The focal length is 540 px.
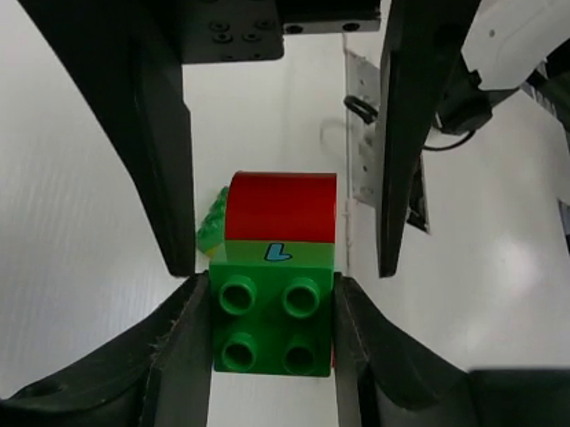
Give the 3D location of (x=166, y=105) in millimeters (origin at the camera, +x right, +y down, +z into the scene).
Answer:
(-37, -34, 171)

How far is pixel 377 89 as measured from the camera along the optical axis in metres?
0.666

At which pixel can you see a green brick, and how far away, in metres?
(272, 324), 0.137 metres

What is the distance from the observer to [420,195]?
25.38 inches

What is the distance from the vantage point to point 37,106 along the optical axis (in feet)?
1.226

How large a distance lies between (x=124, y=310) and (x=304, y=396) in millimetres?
164

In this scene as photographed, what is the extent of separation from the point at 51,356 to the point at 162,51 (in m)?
0.229

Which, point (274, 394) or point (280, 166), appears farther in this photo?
point (280, 166)

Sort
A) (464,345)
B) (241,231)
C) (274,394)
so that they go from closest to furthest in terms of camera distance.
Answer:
1. (241,231)
2. (274,394)
3. (464,345)

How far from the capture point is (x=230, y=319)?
13.8cm

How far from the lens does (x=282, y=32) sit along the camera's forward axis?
18.0 cm

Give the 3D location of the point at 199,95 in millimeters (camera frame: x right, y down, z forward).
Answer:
(-74, -103, 474)

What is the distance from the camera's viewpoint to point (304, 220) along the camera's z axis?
15.6 centimetres

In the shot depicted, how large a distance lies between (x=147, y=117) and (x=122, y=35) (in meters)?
0.024

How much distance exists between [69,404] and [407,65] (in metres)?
0.113

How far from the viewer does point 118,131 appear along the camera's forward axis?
0.155 meters

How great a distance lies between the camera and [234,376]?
39.8 cm

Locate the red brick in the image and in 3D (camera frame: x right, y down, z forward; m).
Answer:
[282, 208], at (-0.001, -0.002, 0.158)

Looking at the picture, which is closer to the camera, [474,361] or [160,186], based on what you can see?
[160,186]
